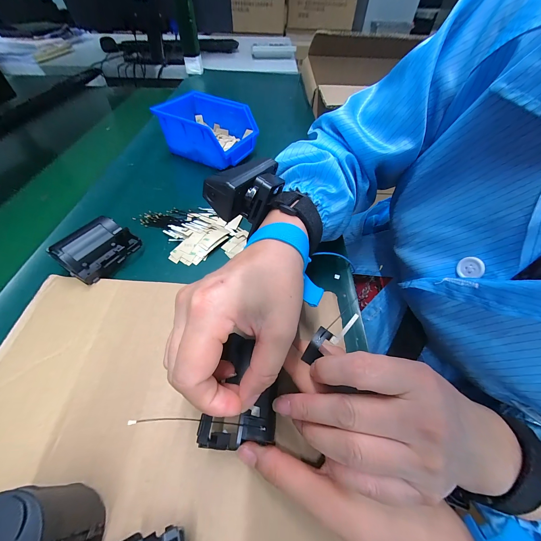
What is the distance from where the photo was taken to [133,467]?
0.527 ft

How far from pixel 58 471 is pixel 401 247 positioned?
340 mm

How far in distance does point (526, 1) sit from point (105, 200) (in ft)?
1.436

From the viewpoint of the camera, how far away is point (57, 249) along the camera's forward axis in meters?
0.225

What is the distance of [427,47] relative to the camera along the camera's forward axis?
0.577 ft

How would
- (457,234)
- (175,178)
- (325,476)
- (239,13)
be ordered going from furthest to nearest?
(239,13), (175,178), (457,234), (325,476)

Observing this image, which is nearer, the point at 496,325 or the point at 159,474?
the point at 159,474

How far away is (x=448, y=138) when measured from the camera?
18.4 cm

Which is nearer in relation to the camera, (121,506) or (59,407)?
(121,506)

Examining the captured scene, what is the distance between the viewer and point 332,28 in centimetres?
182.4

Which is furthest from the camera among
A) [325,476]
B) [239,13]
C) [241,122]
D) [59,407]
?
[239,13]

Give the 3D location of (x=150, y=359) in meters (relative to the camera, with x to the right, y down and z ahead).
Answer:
(-0.105, 0.077, 0.204)

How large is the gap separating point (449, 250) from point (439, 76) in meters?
0.138

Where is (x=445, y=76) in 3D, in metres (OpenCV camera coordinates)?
(0.134, -0.149, 0.179)

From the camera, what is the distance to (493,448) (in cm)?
15.1

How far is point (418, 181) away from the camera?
220 mm

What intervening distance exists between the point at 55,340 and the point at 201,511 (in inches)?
7.11

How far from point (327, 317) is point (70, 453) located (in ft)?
0.738

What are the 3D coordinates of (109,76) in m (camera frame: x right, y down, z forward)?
(-0.559, -0.675, 0.816)

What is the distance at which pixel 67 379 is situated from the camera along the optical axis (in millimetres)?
189

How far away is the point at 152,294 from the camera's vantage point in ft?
0.789

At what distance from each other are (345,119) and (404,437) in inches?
10.01

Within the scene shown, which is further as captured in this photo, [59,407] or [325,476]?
[59,407]
